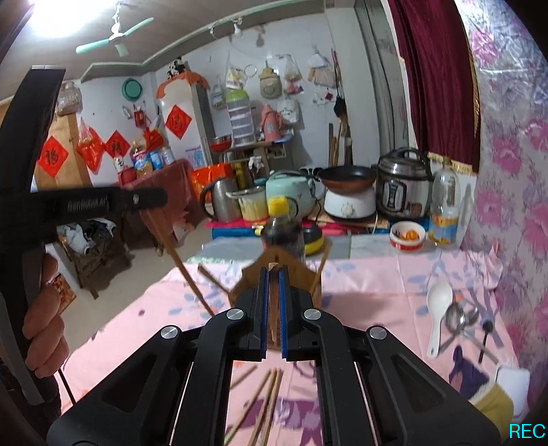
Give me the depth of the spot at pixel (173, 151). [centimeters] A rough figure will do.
235
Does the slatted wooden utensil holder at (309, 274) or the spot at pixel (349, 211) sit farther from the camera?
spot at pixel (349, 211)
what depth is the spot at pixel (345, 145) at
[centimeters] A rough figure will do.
205
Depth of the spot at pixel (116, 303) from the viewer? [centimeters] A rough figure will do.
123
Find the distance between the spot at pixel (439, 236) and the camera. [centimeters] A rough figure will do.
51
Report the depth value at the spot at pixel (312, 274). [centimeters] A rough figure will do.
33
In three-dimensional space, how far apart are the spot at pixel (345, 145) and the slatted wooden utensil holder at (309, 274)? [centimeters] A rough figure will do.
204
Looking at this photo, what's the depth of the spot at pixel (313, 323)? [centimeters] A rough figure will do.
8
